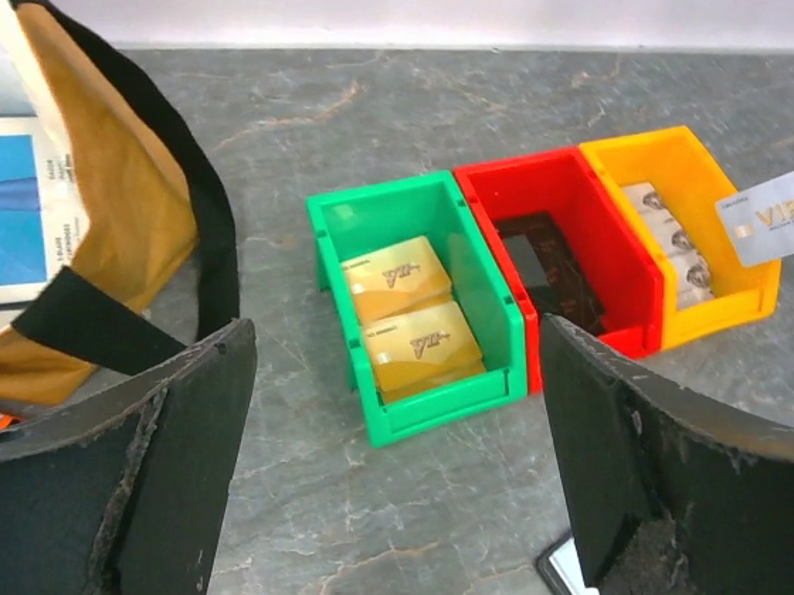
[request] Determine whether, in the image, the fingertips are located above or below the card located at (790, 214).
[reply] Below
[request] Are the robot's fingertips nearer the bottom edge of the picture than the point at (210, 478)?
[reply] No
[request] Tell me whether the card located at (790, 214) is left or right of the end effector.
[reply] Right
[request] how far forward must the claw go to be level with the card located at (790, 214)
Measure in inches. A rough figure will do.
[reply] Around 8 inches
